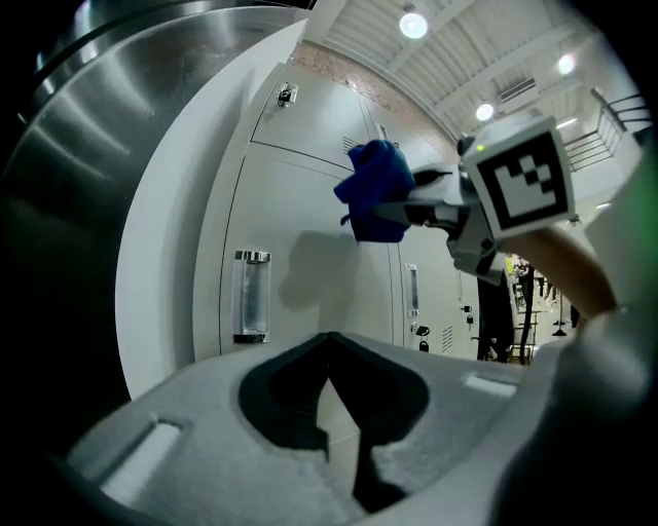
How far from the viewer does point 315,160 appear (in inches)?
9.47

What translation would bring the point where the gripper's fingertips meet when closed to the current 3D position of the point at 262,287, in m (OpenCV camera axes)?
(-0.087, -0.023, 0.064)

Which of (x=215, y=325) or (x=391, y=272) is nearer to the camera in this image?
(x=215, y=325)

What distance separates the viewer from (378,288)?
0.252 metres

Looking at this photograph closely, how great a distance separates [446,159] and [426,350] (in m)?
0.999

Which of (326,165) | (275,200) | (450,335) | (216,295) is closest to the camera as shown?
(216,295)

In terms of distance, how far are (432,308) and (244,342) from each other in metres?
0.380

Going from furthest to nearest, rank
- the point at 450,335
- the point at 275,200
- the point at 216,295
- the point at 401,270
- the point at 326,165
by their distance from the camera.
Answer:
1. the point at 450,335
2. the point at 401,270
3. the point at 326,165
4. the point at 275,200
5. the point at 216,295

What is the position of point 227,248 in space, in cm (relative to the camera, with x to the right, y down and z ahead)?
(-11.9, -1.6, 16.3)

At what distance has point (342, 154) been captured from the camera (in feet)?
0.899

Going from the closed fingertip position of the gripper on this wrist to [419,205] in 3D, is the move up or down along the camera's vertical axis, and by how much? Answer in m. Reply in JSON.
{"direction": "up", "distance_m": 0.103}

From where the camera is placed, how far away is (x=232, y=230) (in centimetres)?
16.8

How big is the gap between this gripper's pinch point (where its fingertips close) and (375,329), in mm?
154

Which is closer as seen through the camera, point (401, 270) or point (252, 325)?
point (252, 325)

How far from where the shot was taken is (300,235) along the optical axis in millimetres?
207

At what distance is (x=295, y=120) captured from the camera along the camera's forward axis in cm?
24.0

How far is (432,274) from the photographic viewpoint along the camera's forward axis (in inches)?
13.34

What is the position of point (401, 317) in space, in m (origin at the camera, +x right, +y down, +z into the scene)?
(0.135, 0.107, 0.266)

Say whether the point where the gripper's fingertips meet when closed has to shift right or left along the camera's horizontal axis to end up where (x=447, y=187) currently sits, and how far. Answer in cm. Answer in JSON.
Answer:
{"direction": "right", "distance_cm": 9.3}

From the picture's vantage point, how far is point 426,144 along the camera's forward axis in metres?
0.550

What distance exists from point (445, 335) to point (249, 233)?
501 millimetres

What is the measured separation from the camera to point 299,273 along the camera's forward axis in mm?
197

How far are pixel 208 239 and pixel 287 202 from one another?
0.371 ft

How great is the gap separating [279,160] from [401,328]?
0.358 m

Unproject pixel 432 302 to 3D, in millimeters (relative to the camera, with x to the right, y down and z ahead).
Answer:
(244, 98, 322)

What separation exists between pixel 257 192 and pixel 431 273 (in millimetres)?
394

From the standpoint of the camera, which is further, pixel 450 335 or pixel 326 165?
pixel 450 335
